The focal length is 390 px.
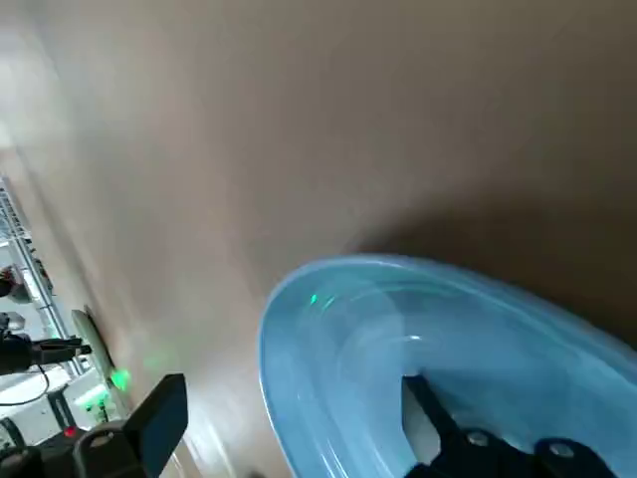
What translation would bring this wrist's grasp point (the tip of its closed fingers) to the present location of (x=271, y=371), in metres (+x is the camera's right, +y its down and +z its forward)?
(-0.015, 0.008, 0.029)

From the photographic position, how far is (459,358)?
0.12 meters

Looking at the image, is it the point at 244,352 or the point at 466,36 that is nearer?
the point at 466,36

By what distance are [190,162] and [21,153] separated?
0.85 metres

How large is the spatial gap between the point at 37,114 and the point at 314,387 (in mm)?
582

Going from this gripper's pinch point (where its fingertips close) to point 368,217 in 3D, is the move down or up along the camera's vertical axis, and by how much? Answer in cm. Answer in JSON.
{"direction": "up", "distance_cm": 6.3}

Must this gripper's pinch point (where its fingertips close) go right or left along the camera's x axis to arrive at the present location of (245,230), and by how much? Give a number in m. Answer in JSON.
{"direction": "left", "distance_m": 0.031}

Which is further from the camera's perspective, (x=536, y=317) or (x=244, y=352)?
(x=244, y=352)

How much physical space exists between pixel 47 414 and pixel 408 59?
1400 millimetres

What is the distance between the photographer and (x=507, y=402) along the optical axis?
116 millimetres

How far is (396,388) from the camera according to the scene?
0.15 meters

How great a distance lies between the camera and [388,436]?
0.16 metres

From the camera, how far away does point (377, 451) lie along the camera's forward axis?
17.0cm

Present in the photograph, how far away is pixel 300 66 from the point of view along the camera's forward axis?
0.440 ft

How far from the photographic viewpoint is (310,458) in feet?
0.62

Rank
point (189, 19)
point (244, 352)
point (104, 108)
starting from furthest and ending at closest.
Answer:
1. point (104, 108)
2. point (244, 352)
3. point (189, 19)

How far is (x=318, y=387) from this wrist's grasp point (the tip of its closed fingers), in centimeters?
3.3

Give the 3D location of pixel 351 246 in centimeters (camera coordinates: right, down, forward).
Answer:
(1.2, 0.2, 14.7)

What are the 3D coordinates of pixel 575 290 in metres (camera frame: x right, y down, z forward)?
(0.062, 0.012, 0.092)

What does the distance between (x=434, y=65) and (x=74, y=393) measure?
1.33 meters

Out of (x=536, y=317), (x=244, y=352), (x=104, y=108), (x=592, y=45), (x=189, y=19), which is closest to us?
(x=592, y=45)

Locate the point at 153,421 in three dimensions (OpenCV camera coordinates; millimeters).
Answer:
(-48, 53, 111)

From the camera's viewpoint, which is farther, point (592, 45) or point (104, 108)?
point (104, 108)

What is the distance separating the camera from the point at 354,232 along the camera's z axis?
14.3 centimetres

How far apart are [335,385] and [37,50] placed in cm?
47.4

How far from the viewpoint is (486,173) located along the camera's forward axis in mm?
99

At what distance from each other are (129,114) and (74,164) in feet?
0.85
